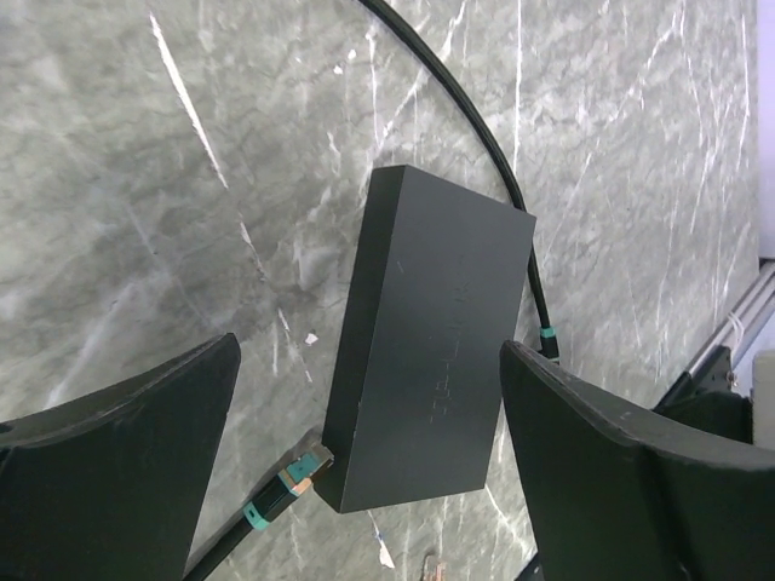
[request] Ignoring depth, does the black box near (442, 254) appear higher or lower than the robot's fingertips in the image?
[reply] The black box near (442, 254) is higher in the image.
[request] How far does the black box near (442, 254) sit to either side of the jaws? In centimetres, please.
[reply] Best guess: 3.2 centimetres to the right.
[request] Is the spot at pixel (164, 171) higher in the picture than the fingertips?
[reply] Yes.
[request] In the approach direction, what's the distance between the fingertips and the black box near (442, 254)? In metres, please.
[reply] Around 0.079 metres forward.
